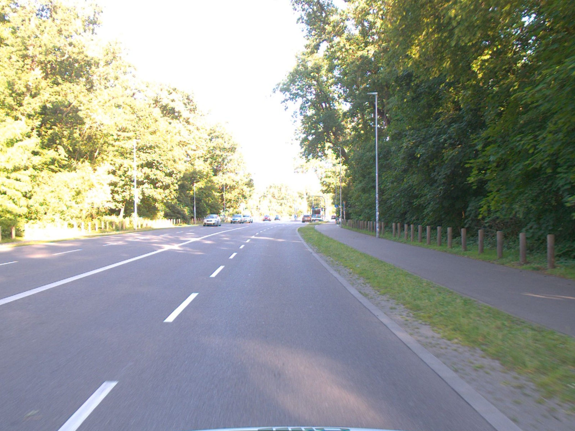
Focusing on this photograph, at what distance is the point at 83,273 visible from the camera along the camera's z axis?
14.9 meters

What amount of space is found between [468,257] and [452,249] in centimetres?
315

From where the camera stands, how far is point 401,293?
37.4ft

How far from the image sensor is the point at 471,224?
24.0 meters

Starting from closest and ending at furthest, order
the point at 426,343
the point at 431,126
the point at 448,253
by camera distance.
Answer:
the point at 426,343 < the point at 448,253 < the point at 431,126

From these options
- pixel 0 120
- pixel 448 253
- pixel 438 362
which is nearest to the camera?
pixel 438 362

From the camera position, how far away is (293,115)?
227 feet

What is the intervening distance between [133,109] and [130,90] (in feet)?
35.0

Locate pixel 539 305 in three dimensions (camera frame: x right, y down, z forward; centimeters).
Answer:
(422, 144, 983)

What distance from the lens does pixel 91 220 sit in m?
51.3

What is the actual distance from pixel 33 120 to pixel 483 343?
46.7 metres

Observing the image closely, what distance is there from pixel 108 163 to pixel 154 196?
557cm

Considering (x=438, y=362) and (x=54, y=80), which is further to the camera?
(x=54, y=80)

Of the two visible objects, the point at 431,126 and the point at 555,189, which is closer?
the point at 555,189

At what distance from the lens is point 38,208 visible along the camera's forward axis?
41.3 meters

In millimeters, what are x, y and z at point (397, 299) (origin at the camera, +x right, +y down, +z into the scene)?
(2034, 1469, 10776)

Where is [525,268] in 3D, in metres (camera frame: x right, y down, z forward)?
(6.38, 1.35, 15.70)

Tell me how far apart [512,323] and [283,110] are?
64020mm

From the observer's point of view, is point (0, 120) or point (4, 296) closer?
point (4, 296)

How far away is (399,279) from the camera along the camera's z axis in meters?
13.6

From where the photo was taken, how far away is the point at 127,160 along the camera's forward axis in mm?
59895

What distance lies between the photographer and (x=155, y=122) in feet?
207

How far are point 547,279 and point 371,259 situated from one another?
744 cm
